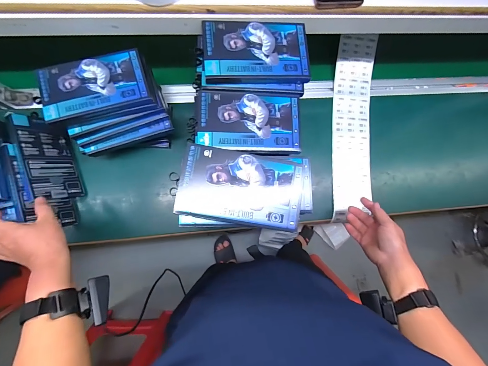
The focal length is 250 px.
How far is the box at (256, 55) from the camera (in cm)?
39.0
